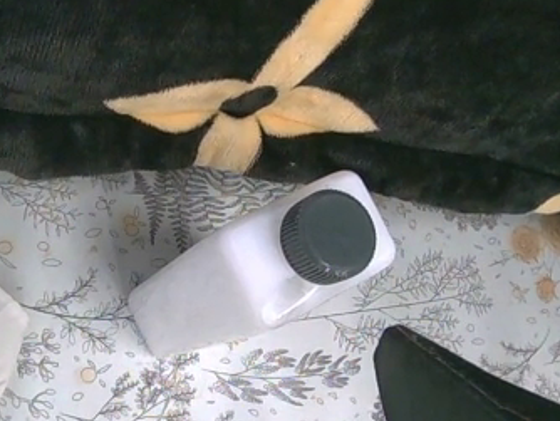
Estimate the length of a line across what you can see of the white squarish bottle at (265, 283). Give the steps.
Actual size: about 4.3 cm
Edge pixels: (234, 221), (284, 320)
Size in pixels = sqrt((284 - 234)^2 + (320 - 221)^2) = 111 px
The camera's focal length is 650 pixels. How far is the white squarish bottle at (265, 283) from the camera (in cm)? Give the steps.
Depth = focal length * actual size / size in pixels = 650 * 4.3 / 111 = 25.2 cm
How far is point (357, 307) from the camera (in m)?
0.452
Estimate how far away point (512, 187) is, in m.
0.397
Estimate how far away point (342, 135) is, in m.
0.356
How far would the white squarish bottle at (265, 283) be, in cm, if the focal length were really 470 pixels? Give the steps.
Depth = focal length * actual size / size in pixels = 470 * 4.3 / 111 = 18.2 cm
